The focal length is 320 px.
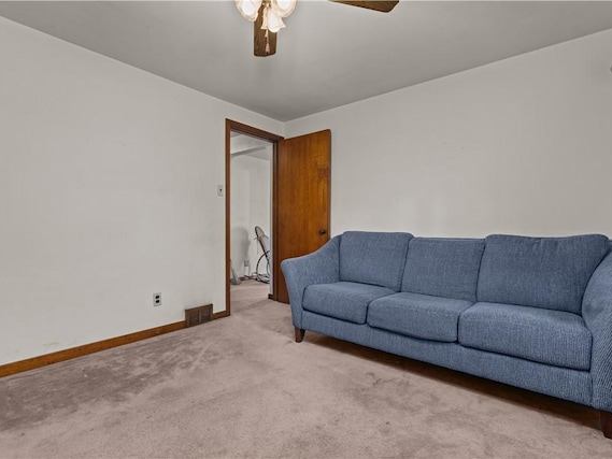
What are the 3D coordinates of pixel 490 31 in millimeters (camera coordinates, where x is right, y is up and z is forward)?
(1277, 1366, 2231)

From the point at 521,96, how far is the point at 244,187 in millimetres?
4531

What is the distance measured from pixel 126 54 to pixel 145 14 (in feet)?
2.12

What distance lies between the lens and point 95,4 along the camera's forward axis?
1985 mm

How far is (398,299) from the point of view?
225 centimetres

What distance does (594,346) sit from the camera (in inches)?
58.6

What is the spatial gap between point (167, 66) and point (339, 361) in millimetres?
2762

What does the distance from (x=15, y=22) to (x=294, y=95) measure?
7.03 ft

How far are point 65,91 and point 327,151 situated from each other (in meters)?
2.39

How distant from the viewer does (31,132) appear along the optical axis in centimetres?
223

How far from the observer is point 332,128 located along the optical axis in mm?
3757

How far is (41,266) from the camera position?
7.49 feet

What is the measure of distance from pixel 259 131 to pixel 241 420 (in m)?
3.16

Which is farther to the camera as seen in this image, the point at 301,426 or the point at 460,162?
the point at 460,162

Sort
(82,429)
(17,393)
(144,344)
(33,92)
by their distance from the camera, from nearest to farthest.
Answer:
(82,429)
(17,393)
(33,92)
(144,344)

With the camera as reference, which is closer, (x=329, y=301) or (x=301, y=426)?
(x=301, y=426)

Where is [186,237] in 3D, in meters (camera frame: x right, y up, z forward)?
(-1.16, -0.07, 3.17)

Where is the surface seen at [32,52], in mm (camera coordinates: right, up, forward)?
(-1873, 1217, 2245)

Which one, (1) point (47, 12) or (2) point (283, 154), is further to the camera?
(2) point (283, 154)

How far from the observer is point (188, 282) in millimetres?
3182

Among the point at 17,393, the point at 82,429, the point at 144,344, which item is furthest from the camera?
the point at 144,344

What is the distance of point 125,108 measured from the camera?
8.94 feet

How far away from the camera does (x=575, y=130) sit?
7.56 ft
